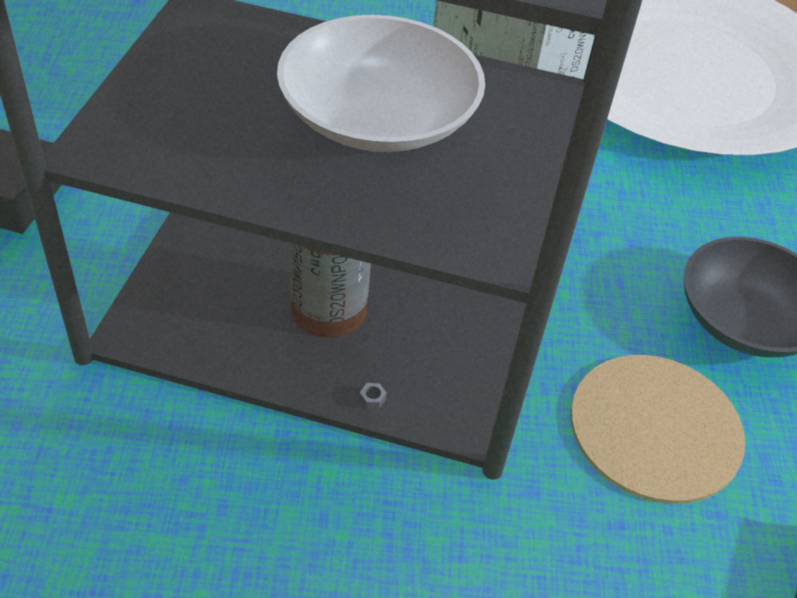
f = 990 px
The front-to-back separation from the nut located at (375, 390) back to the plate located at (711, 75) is 23.5 cm.
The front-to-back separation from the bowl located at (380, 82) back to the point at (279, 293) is 8.7 cm.
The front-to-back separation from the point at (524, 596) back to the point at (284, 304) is 10.5 cm.
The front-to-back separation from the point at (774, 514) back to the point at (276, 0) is 28.8 cm.
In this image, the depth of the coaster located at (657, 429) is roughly 56.3 cm.
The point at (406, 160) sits 48.5 cm from the camera.
